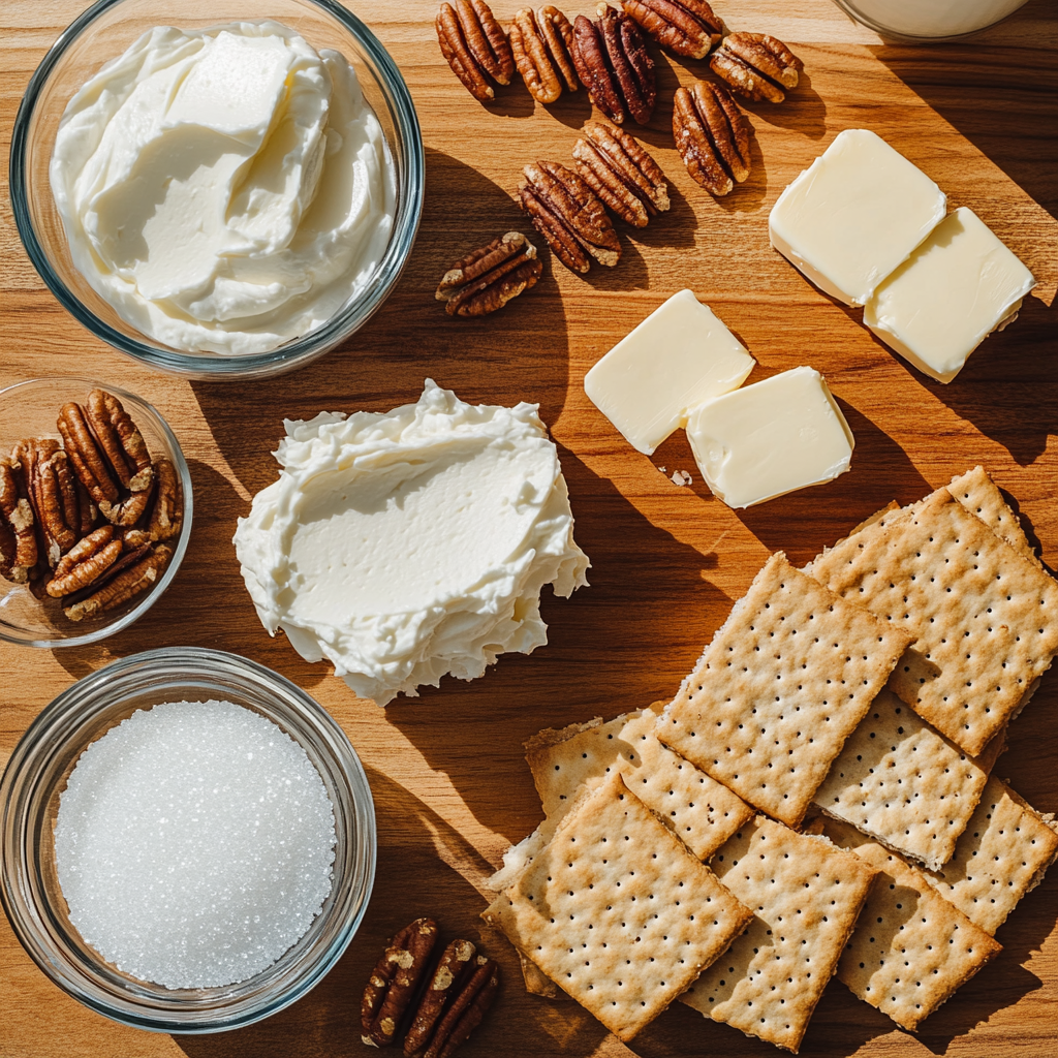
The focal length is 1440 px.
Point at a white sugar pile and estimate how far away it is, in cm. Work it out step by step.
Pixel: (194, 843)
Opposite edges: (157, 983), (230, 704)
Span in pixels = sqrt((230 - 157)**2 + (983 - 704)**2) = 288 px
True span ~ 7.6 cm
Distance from the camera = focal length * true span / span in pixels = 1440 * 7.6 / 288 = 38.0 cm
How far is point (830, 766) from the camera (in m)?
0.39
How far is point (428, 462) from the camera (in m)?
0.37
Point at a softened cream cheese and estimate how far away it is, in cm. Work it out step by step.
Pixel: (411, 540)
Opposite edges: (247, 585), (567, 499)
Span in pixels = sqrt((567 - 247)**2 + (585 - 499)**2) = 331 px
True span ~ 8.5 cm
Distance from the camera = focal length * true span / span in pixels = 1440 * 8.5 / 331 = 37.0 cm
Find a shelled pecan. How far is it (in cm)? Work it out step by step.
Pixel: (107, 456)
Opposite edges: (89, 395), (135, 522)
Span in pixels = sqrt((135 - 89)**2 + (522 - 395)**2) = 135 px
True span ~ 3.5 cm
Distance from the camera = focal length * true span / span in pixels = 1440 * 3.5 / 135 = 37.3 cm
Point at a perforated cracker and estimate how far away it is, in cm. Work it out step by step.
Pixel: (618, 910)
Opposite edges: (553, 838), (688, 984)
Span in pixels = sqrt((688 - 553)**2 + (984 - 838)**2) = 199 px
True span ~ 5.4 cm
Distance from the camera = focal length * true span / span in pixels = 1440 * 5.4 / 199 = 39.1 cm
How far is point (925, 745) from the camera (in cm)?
39.4
